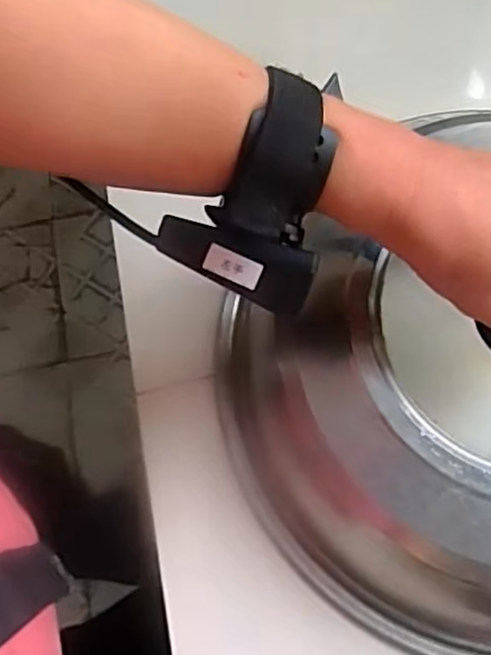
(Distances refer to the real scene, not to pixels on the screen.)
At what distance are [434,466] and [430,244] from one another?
12.2 centimetres

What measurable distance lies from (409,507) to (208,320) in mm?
176

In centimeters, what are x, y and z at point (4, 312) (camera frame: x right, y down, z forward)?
(-45.4, -3.4, 132.7)

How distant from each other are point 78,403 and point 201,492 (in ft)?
2.895

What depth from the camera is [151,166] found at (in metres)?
0.267

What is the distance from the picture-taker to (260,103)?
25.6 centimetres

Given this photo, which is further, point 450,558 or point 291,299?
point 450,558

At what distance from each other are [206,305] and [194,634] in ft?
0.636

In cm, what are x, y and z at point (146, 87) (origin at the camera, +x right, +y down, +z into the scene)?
(-3.6, -8.9, 24.6)

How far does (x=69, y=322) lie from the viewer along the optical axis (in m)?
1.298

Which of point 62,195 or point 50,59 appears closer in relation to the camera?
point 50,59

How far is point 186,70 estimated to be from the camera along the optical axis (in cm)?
24.7

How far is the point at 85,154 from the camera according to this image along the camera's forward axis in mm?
263

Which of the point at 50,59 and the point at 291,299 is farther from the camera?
the point at 291,299

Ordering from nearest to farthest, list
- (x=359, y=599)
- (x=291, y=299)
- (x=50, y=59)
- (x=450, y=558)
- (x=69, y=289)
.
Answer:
1. (x=50, y=59)
2. (x=291, y=299)
3. (x=450, y=558)
4. (x=359, y=599)
5. (x=69, y=289)

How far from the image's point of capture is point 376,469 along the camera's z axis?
346mm

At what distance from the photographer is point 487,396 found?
0.432 metres

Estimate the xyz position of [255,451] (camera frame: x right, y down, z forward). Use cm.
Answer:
(0.8, 7.6, 43.2)

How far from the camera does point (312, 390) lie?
0.383 meters

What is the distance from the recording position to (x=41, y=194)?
1.350m

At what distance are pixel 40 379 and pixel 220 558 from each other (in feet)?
3.093

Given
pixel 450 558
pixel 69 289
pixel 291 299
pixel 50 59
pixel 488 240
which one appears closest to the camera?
pixel 50 59

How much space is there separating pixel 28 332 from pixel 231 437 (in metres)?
0.962
